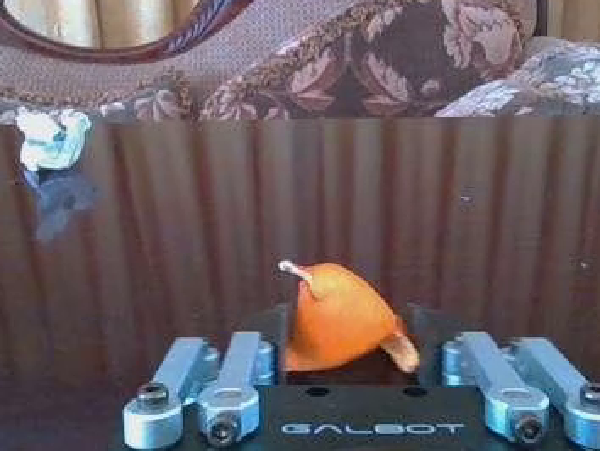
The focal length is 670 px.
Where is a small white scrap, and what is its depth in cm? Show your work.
Pixel: (51, 133)
Edges: (23, 139), (83, 141)
Span in pixels = √((83 - 23)² + (141 - 139)²) = 60 px
Physical span ≈ 3.5 cm
Distance from the camera = focal length · physical span / span in pixels = 670 · 3.5 / 60 = 39.1 cm
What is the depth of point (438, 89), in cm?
137.0
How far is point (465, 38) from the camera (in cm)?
136.5
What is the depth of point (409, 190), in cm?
36.1
